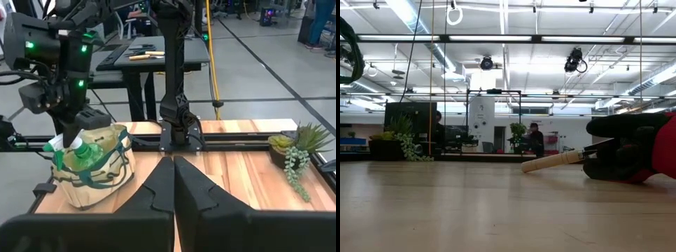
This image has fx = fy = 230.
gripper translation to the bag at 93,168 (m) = left 0.133, down 0.195, forward 0.324
